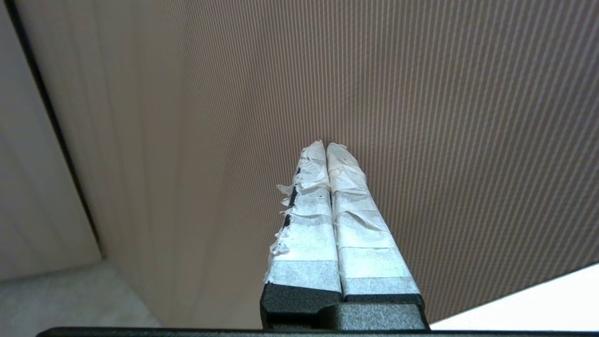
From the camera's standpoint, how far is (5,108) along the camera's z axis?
1.103 ft

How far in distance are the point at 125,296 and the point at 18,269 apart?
21.5 cm

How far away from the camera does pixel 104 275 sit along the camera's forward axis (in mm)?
728

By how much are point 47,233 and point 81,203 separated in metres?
0.109

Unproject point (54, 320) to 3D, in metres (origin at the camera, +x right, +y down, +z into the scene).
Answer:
(-0.537, 0.322, 0.647)

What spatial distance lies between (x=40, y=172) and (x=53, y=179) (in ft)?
0.066

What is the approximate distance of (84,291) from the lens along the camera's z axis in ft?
2.275

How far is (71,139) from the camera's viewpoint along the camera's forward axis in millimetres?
415

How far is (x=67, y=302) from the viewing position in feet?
2.205

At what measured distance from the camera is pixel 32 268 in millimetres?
628

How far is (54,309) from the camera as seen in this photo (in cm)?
65.6

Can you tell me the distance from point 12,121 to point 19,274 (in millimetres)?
467

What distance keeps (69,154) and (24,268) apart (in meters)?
0.377

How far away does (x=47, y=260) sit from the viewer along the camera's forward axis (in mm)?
623

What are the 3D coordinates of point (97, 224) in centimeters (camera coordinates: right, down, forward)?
(-40.1, 10.4, 58.9)

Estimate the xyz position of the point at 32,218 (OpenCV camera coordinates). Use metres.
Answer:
(-0.453, 0.078, 0.503)

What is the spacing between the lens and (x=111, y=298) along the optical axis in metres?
0.705
